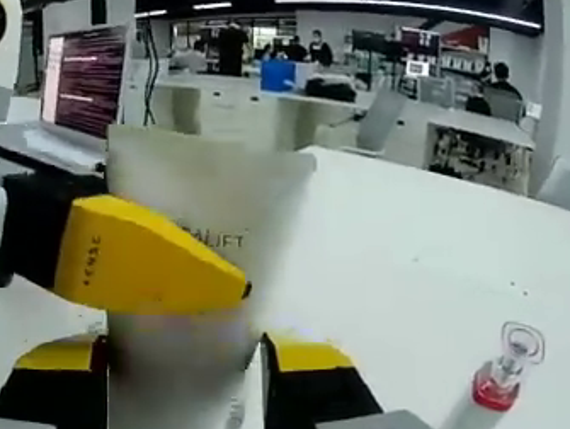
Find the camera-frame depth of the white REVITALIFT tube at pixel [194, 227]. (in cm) approx. 8.8cm
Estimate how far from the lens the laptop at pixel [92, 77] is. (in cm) approx. 59.8cm
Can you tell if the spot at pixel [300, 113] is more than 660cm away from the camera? no
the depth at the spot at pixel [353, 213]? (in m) approx. 0.785m
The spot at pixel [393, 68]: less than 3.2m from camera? no
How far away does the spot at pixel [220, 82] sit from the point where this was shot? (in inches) approx. 133.2in
